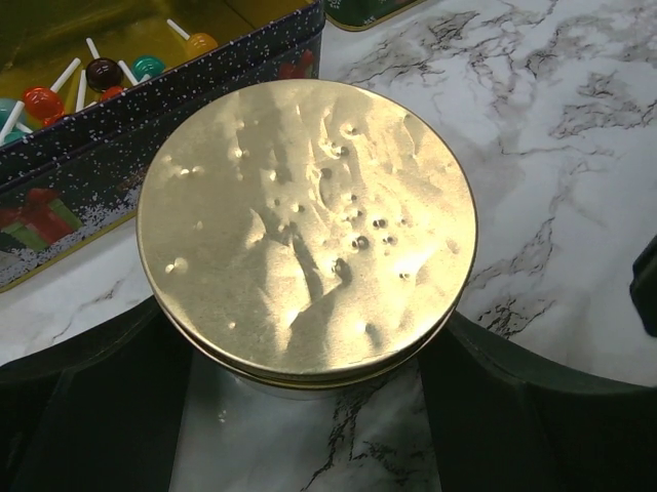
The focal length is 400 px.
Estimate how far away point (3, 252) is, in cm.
13.3
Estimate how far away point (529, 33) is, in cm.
24.2
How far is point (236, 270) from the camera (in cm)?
8.8
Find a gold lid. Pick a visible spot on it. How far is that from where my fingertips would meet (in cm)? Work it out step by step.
Where the fingertips would meet: at (313, 301), depth: about 14.9 cm
Gold lid: at (306, 219), depth: about 9.5 cm
Ahead = object depth - fingertip depth = 9.5 - 14.9 = -5.4 cm
Right of the fingertips: about 0.1 cm
Down from the fingertips: about -2.6 cm
Straight-line distance = sqrt(ahead^2 + right^2 + down^2) = sqrt((-5.4)^2 + 0.1^2 + (-2.6)^2) = 6.0 cm
